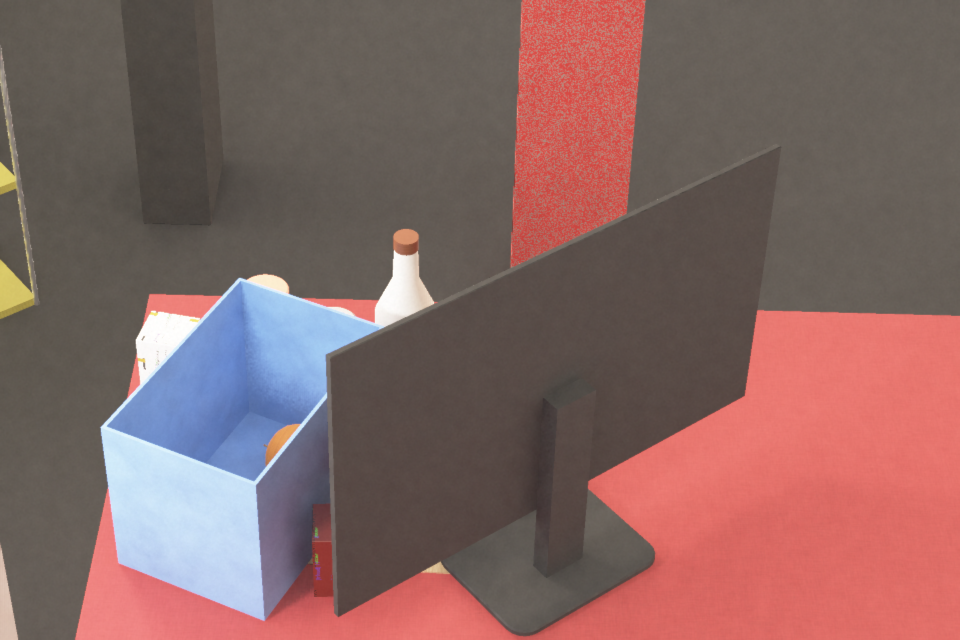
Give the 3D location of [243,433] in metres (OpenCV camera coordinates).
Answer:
(-0.301, 0.144, 2.580)

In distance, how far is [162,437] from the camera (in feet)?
7.894

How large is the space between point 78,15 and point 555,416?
10.051 feet

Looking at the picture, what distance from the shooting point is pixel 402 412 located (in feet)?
6.866

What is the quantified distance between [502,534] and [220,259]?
1.935 metres

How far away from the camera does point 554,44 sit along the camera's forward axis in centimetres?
382.2

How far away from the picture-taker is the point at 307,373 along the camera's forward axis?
2.517m

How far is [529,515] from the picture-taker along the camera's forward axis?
247.2 centimetres

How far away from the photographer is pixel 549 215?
4.082 m

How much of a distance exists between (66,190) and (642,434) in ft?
7.657

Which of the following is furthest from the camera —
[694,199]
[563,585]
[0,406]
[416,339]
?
[0,406]

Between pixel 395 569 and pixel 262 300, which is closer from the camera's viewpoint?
pixel 395 569

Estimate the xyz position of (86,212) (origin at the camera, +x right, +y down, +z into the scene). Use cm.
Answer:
(-84.6, -23.1, 436.8)

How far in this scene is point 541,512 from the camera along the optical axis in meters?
2.341

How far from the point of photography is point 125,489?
231.6cm

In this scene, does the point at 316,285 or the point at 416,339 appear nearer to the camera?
the point at 416,339

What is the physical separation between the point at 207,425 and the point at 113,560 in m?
0.207
